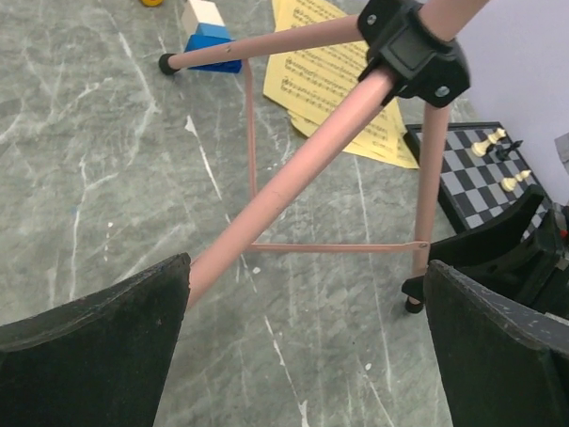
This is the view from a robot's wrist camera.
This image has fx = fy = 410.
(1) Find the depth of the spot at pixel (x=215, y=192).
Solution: I'd estimate 39.8 cm.
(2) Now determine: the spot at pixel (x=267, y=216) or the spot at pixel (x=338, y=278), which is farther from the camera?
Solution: Farther: the spot at pixel (x=338, y=278)
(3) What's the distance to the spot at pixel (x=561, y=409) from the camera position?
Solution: 5.9 cm from the camera.
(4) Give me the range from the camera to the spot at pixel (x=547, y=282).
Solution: Looks like 25.6 cm.
